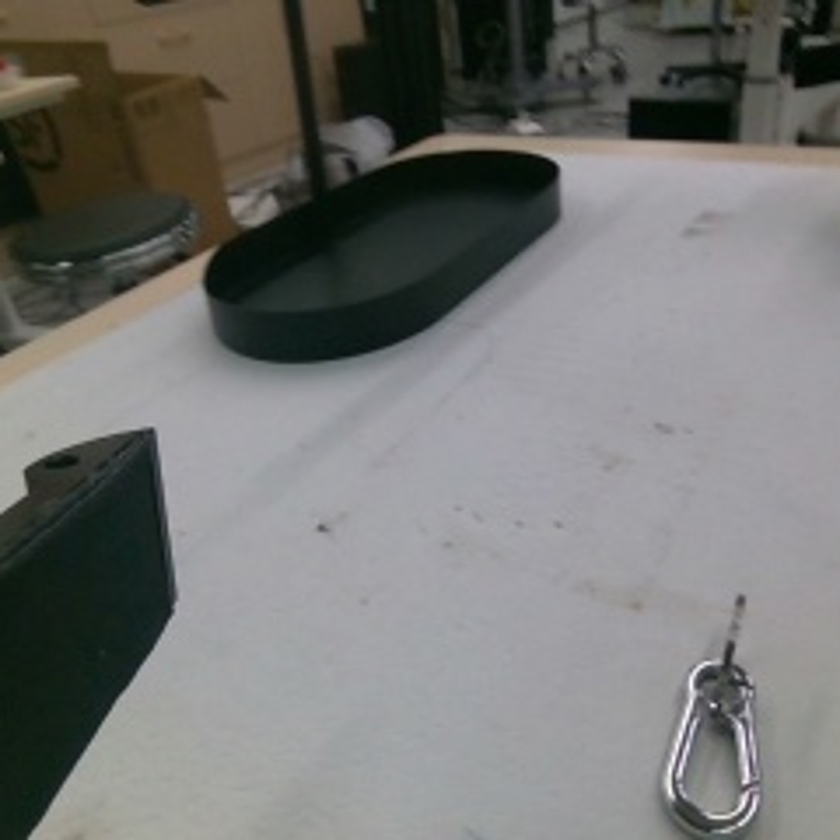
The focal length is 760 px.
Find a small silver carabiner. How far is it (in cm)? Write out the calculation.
Position in the image: (719, 691)
Edges: (673, 747), (754, 747)
Apparent span = 754 - 673 = 81 px
Real span ≈ 2.1 cm
Depth = focal length × real span / apparent span = 760 × 2.1 / 81 = 19.7 cm
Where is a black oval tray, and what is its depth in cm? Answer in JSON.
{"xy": [337, 278], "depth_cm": 49.2}
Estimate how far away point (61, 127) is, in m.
2.084
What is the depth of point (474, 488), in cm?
30.2
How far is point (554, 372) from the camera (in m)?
0.367
